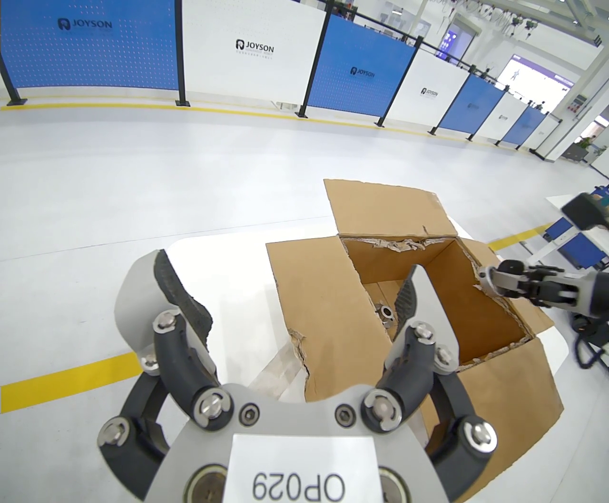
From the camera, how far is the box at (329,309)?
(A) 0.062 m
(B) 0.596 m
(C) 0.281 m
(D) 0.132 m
C
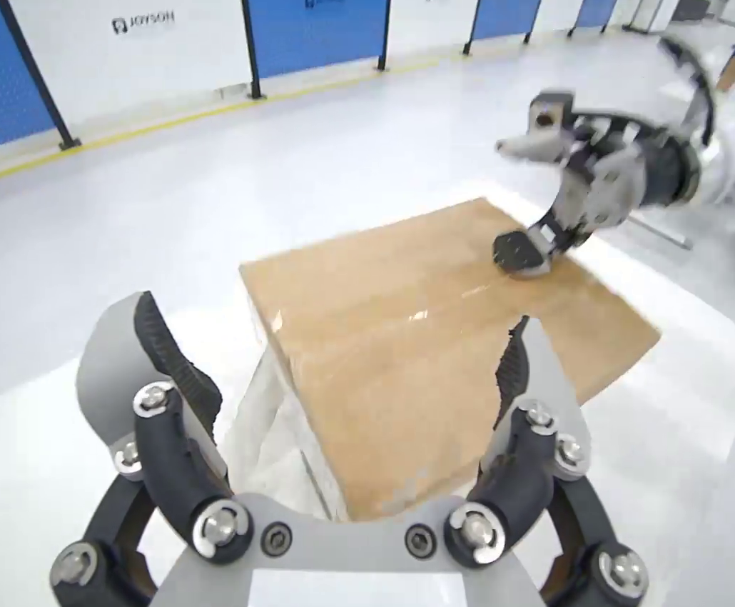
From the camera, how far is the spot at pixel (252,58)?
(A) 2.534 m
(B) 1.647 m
A
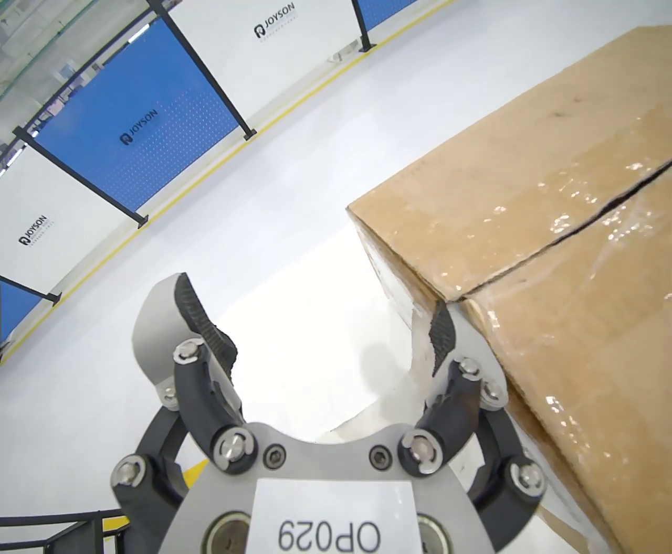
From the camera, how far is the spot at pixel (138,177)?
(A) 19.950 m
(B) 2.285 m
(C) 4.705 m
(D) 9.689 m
B
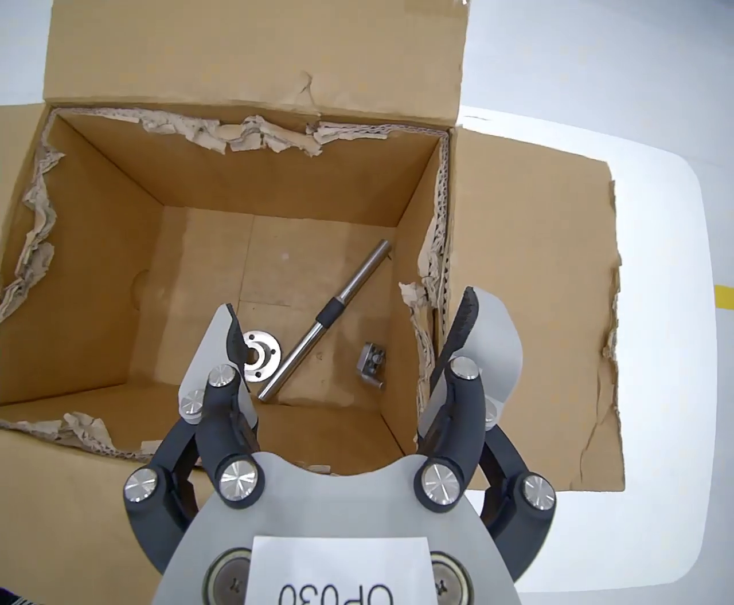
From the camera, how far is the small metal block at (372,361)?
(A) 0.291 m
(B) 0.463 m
A
